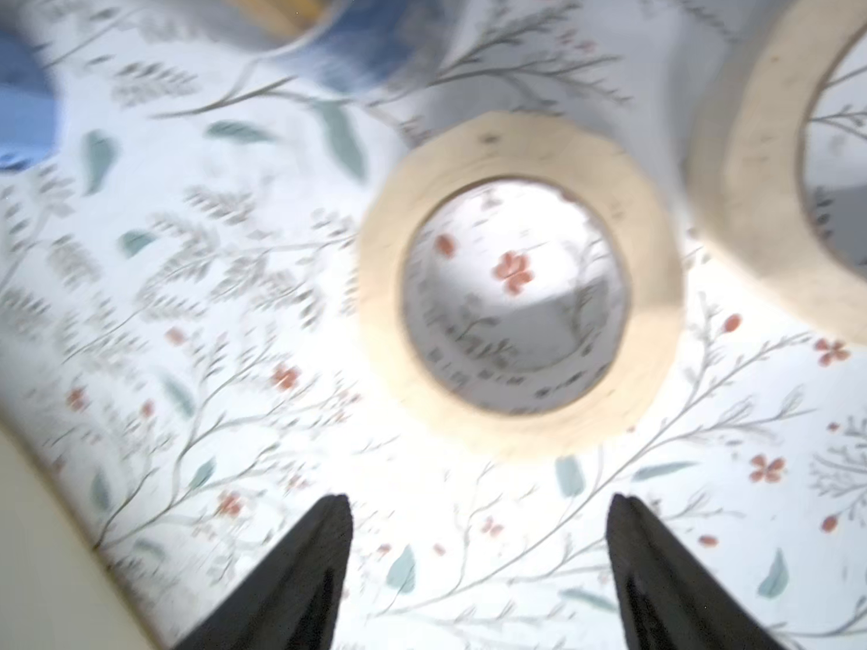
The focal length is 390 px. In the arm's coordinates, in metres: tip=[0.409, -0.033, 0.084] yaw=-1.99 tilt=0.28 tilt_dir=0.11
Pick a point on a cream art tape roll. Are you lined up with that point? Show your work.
Cream art tape roll: at (521, 277)
Where the gripper would land: (509, 403)
Offset right in the picture ≈ 0.001 m
Offset up in the picture ≈ 0.039 m
Picture right, in the arm's axes = (cos(yaw), sin(yaw)) = (cos(-1.99), sin(-1.99)) = (-0.407, -0.913)
Picture up, in the arm's axes = (-sin(yaw), cos(yaw)) = (0.913, -0.407)
Move = offset right * picture right + offset up * picture up = 0.001 * (-0.407, -0.913) + 0.039 * (0.913, -0.407) = (0.035, -0.017) m
New position = tip + move = (0.409, -0.033) + (0.035, -0.017) = (0.444, -0.050) m
Length of the move = sqrt(0.035^2 + (-0.017)^2) = 0.039 m
Lined up (within 0.02 m)? 0.039 >= 0.02, so no
